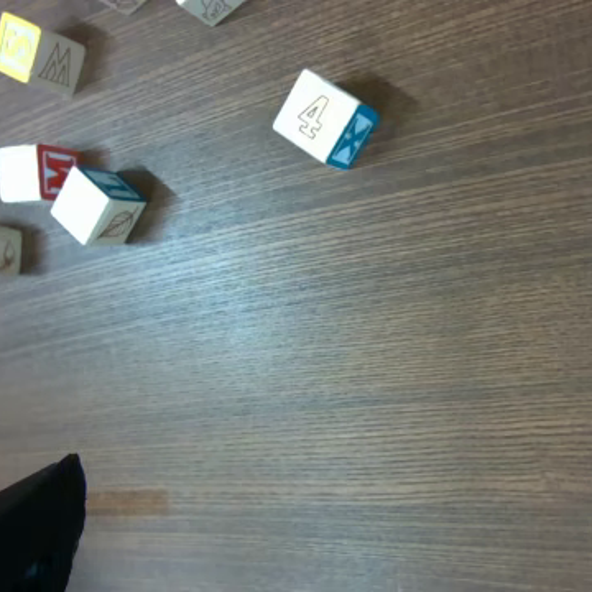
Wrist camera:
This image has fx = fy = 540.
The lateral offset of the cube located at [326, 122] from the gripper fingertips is 8 mm left.
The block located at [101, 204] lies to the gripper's left.
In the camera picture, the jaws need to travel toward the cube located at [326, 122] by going up.
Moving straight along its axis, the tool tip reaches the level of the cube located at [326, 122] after 166 mm.
